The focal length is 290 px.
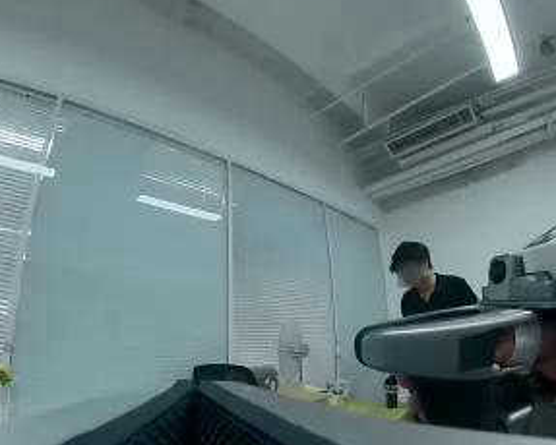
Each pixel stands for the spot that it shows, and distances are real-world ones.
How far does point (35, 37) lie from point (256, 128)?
1642mm

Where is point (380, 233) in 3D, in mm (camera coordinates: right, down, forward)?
(1189, 114, 3477)

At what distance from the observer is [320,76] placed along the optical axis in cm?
263.5

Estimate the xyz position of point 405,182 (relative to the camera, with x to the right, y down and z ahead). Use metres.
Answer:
(1.419, -0.440, 3.305)

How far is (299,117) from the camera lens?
2.88m

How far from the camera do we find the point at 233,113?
2132 mm

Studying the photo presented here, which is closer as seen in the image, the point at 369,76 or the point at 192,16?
the point at 192,16

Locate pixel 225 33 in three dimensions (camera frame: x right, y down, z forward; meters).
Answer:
(-0.375, -1.675, 2.347)

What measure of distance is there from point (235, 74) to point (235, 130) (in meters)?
0.63

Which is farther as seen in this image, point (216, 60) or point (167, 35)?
point (216, 60)

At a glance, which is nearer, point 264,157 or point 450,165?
point 264,157

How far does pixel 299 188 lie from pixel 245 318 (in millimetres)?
1199

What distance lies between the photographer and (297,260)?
2.15 metres

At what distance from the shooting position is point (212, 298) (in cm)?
149.9

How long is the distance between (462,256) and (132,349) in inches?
127.14

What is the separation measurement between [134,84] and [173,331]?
145.9cm

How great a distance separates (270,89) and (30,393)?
283.4 cm

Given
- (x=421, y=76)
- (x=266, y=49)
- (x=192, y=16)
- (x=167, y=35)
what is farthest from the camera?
(x=421, y=76)

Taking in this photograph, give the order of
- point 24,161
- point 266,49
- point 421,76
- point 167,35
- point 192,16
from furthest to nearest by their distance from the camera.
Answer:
point 421,76
point 266,49
point 192,16
point 167,35
point 24,161

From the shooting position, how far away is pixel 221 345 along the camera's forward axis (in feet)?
4.77

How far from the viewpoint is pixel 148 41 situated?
1.73m

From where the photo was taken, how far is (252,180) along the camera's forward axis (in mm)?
2047

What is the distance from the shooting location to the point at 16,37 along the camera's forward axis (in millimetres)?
1024
